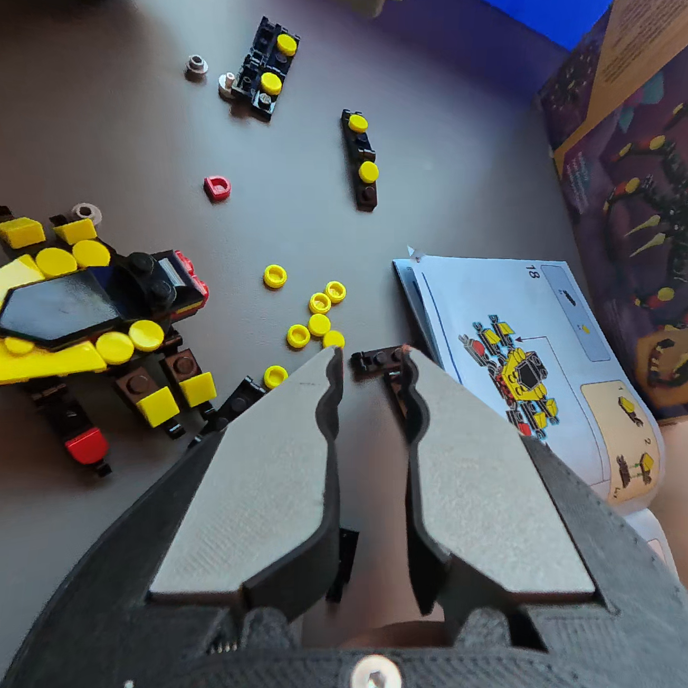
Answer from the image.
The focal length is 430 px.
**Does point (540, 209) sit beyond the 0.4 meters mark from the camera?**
no

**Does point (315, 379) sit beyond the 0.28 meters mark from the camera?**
no

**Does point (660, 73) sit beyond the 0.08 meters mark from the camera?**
yes

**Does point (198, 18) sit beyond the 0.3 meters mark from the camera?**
no

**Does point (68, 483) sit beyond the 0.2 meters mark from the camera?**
no

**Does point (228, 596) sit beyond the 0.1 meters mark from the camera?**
no

